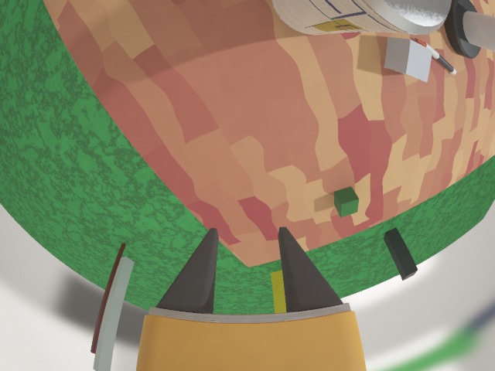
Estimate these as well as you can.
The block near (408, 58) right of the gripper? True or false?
true
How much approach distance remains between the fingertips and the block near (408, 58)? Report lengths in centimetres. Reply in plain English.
Approx. 6.4 cm.
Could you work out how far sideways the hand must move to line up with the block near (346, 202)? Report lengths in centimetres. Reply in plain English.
12.7 cm right, roughly.
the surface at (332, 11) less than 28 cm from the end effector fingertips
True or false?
true
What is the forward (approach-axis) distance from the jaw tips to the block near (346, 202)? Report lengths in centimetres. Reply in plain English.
Approx. 7.5 cm.
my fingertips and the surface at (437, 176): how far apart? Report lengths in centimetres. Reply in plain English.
36.6 cm in a straight line.
